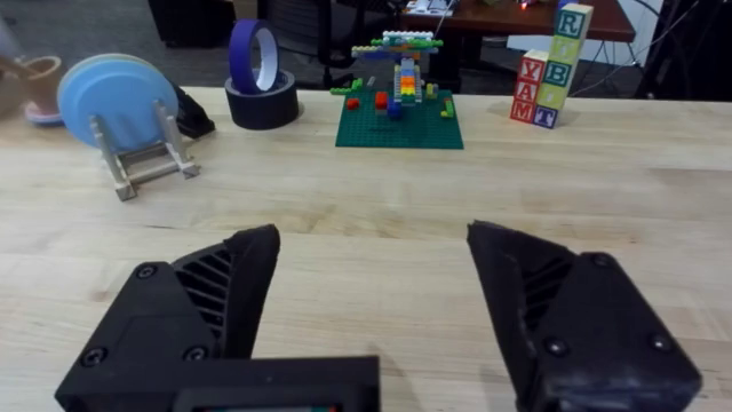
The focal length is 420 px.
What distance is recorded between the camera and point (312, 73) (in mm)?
2342

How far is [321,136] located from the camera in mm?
544

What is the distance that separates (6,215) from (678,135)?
2.585 feet

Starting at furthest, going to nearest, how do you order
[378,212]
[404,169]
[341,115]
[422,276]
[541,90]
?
1. [341,115]
2. [541,90]
3. [404,169]
4. [378,212]
5. [422,276]

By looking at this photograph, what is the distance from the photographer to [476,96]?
0.628 m

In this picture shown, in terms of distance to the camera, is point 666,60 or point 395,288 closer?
point 395,288

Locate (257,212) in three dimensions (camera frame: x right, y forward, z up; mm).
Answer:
(-116, 431, -13)

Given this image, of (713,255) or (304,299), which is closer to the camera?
(304,299)

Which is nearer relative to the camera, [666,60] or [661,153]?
[661,153]

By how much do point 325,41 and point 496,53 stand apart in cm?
152.2

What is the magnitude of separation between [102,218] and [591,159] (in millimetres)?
548

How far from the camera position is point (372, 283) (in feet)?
1.180

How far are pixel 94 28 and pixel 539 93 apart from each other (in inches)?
163.59

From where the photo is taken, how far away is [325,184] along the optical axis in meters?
0.466

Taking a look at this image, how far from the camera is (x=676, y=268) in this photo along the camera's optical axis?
1.213 feet

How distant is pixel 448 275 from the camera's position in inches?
14.39

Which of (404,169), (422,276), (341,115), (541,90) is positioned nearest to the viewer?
(422,276)

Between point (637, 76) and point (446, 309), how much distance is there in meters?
2.595

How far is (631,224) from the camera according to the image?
1.357ft

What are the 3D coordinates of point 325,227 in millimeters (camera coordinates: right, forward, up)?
(-45, 413, -27)

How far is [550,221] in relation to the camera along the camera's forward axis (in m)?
0.417

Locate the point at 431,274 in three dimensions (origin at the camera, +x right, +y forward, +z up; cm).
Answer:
(5.3, 36.6, -6.5)

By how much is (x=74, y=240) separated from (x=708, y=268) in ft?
1.915
